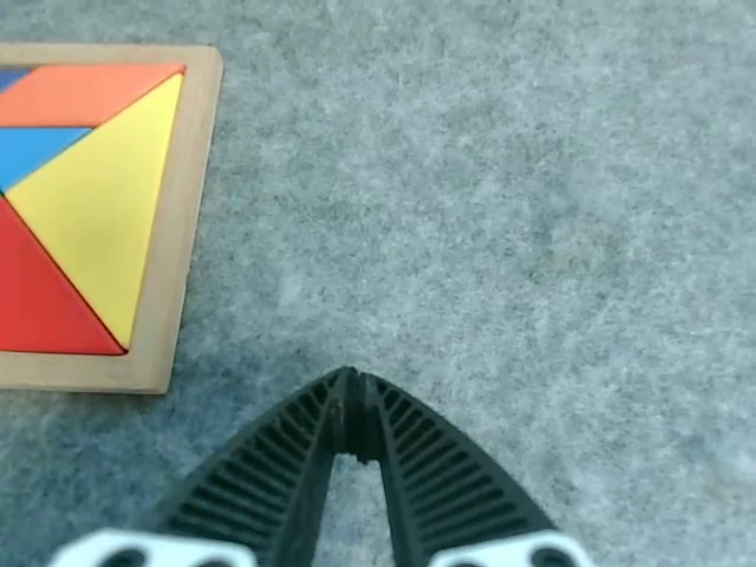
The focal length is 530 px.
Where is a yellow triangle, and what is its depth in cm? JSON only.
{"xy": [88, 203], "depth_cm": 16.5}
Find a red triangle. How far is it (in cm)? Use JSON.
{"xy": [45, 318], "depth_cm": 15.3}
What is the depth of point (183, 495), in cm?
8.6
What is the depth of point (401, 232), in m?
0.171
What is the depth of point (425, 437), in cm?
10.2
